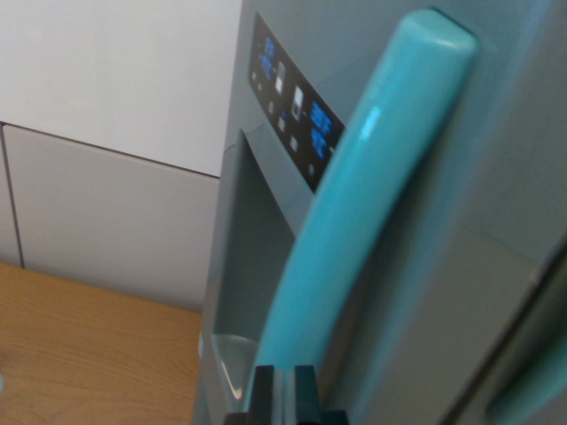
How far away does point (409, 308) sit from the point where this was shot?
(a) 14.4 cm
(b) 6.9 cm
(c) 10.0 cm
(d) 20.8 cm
(a) 14.4 cm
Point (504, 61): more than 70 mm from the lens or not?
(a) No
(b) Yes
(b) Yes
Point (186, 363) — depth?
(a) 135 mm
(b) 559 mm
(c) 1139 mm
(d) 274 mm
(b) 559 mm
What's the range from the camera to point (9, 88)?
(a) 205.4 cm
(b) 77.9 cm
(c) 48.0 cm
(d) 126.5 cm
(c) 48.0 cm
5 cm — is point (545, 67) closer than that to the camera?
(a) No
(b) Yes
(a) No
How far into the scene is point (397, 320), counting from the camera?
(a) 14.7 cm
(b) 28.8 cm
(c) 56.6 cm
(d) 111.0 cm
(a) 14.7 cm
